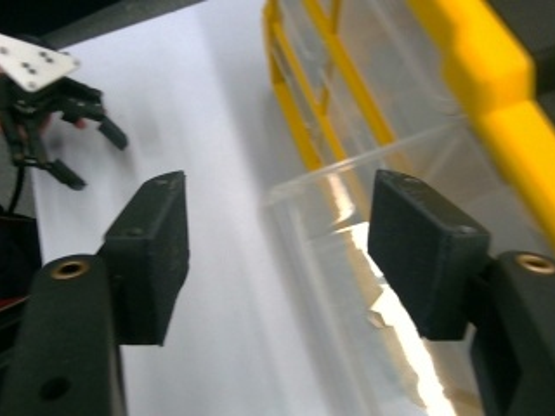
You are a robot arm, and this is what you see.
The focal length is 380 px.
[request] I need to know: is the point at pixel column 19, row 56 nearer the camera than the spot at pixel column 63, row 314 is? (Y/N)
[reply] N
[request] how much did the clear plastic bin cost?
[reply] Can't tell from the photo.
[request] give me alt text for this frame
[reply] A wrist-camera view of dark gripper jaws over a clear plastic container on a white surface.
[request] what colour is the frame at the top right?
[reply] The frame at the top right is yellow.
[request] What depth would a depth sensor at the camera report for the spot at pixel column 99, row 240 in cm? Answer in a sentence.
[reply] I'd estimate 44.1 cm.
